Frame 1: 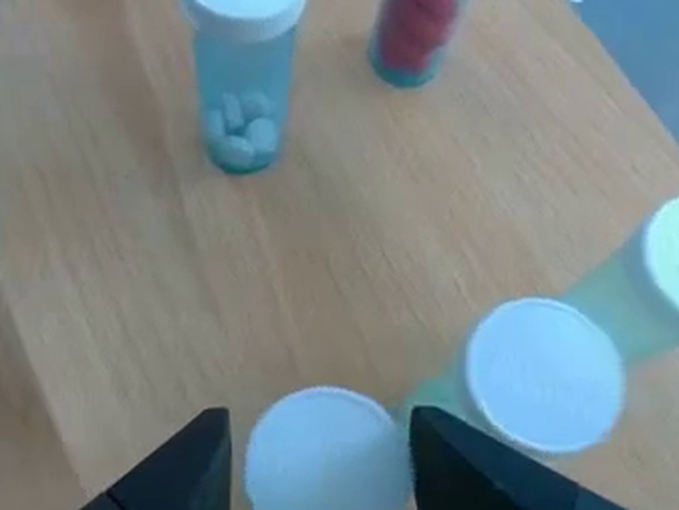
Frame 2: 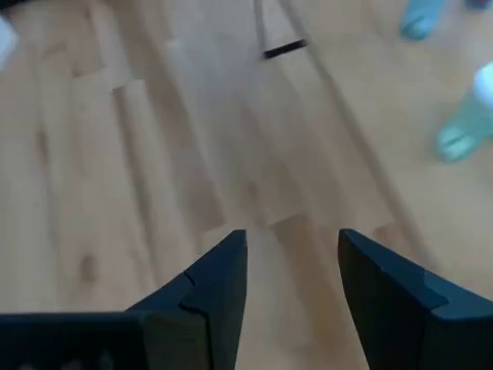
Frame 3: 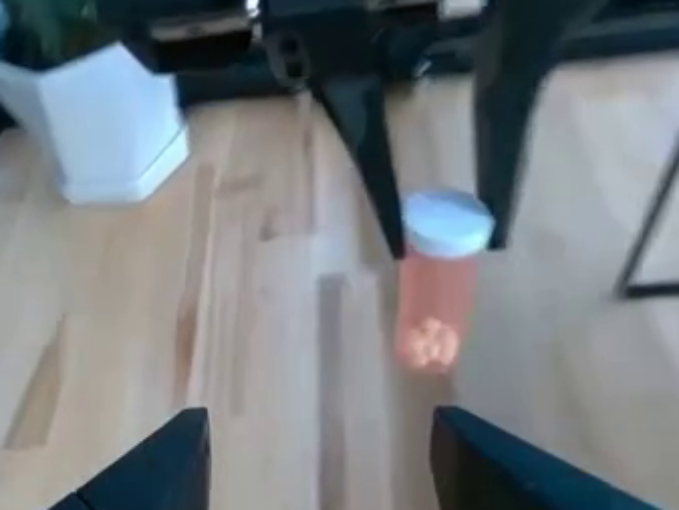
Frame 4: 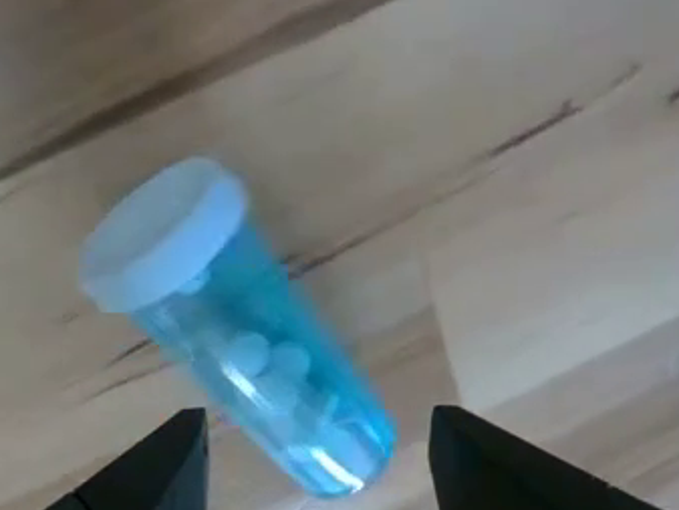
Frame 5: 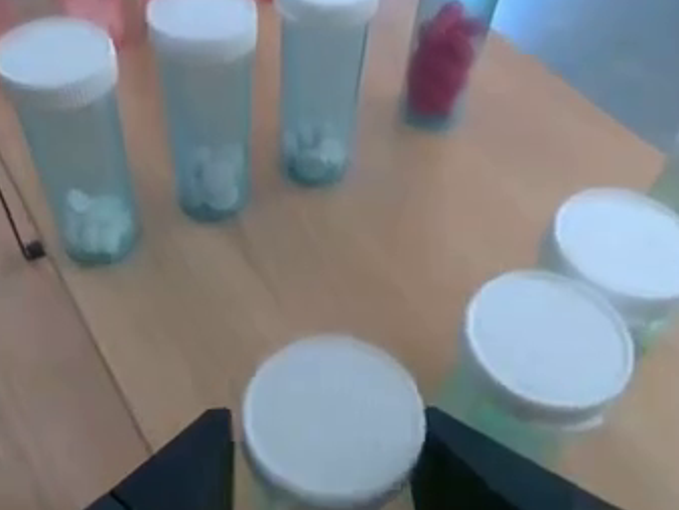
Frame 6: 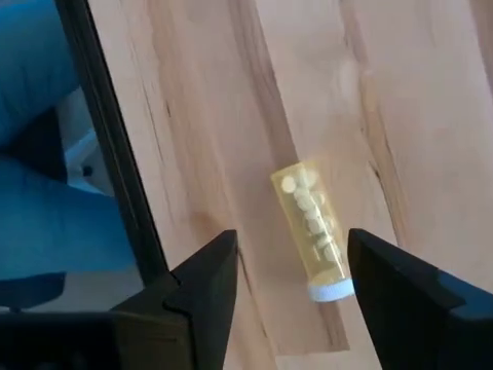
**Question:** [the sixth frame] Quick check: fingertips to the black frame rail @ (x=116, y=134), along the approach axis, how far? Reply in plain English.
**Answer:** Roughly 4.1 in.

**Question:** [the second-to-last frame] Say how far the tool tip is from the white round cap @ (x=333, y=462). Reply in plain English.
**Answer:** About 0.8 in straight-line.

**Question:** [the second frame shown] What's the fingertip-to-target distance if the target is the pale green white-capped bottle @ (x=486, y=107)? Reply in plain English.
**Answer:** I estimate 4.8 in.

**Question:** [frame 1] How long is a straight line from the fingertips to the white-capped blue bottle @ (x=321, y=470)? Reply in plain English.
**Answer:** About 0.5 in.

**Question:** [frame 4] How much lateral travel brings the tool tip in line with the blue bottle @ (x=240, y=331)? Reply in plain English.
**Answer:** Looks like 0.6 in to the left.

